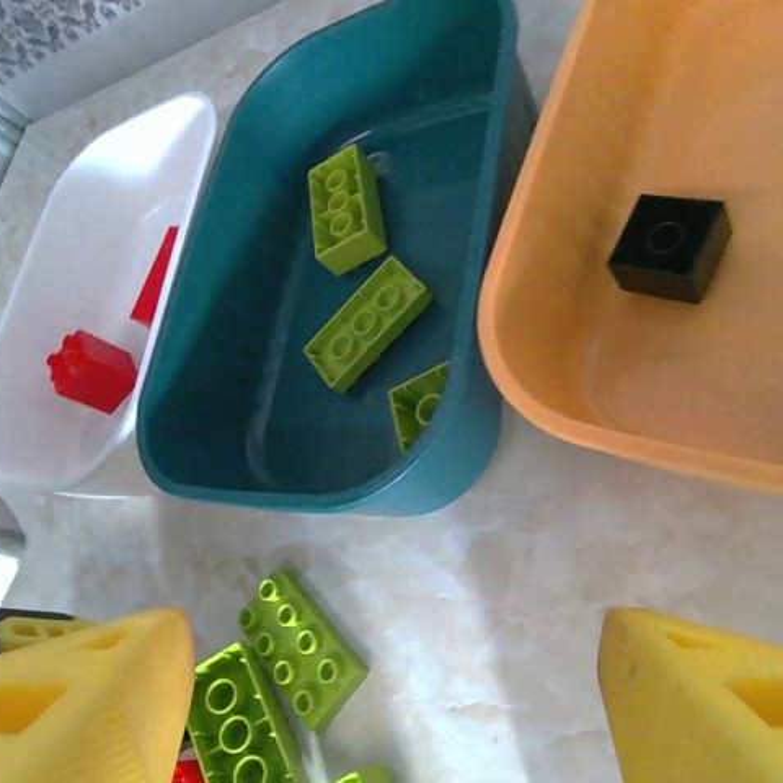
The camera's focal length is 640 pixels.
- If my eyes are on the red lego @ <90, 371> and I'm where the camera is, should I glance right or left to spot the green lego @ <390, 297>?
(a) left
(b) right
- b
- Reading across the image the way English is read, which one comes earlier, the red lego @ <90, 371> or the lime green brick @ <345, 191>?
(a) the red lego
(b) the lime green brick
- a
